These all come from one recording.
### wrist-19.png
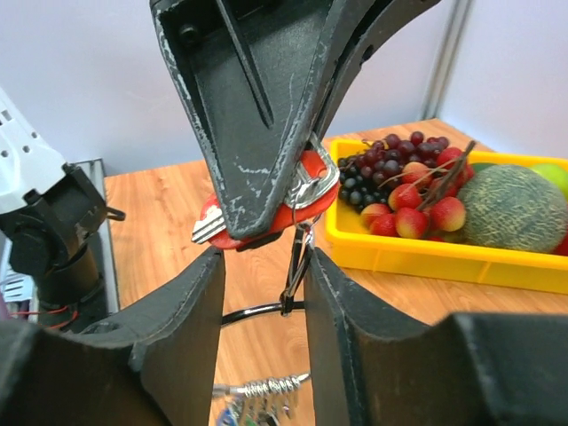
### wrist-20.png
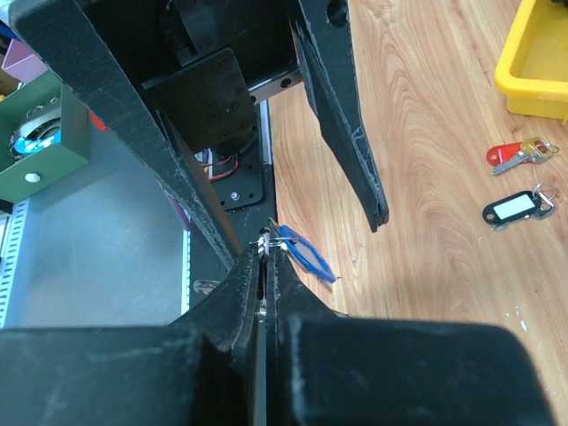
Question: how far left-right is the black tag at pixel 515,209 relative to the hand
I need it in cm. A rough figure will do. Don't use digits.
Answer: right twenty-three centimetres

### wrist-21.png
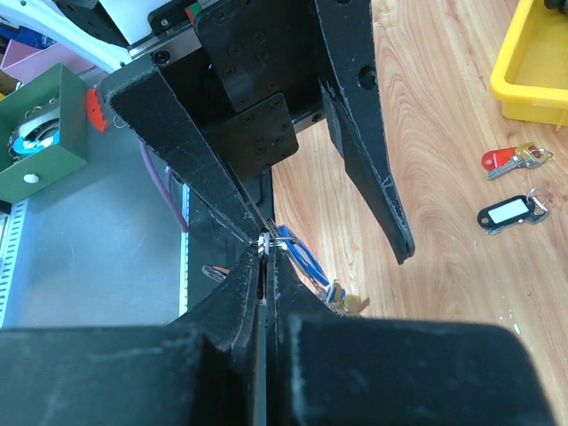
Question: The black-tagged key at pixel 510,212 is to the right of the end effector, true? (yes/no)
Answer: yes

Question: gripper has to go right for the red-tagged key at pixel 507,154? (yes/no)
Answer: yes

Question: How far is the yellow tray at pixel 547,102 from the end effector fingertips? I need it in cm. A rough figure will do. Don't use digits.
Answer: thirty-two centimetres

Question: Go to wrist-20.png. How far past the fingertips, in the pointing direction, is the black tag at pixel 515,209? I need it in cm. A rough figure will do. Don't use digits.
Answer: fourteen centimetres

